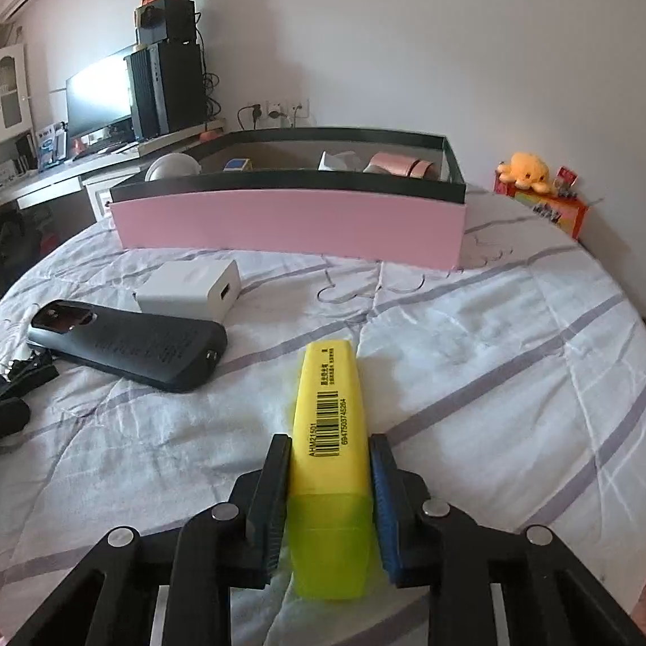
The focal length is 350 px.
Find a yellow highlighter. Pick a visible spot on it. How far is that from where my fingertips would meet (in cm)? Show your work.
Where the fingertips would meet: pixel (328, 454), depth ~ 12.9 cm
Yellow highlighter: pixel (328, 498), depth ~ 9.0 cm
Forward = object depth - fingertip depth = 9.0 - 12.9 = -3.9 cm
Right of the fingertips ~ 0.0 cm
Down from the fingertips ~ 0.2 cm
Total distance = sqrt(forward**2 + right**2 + down**2) = sqrt((-3.9)**2 + 0.0**2 + 0.2**2) = 3.9 cm
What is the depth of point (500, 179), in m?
0.953
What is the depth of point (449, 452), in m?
0.115
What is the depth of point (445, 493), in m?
0.103
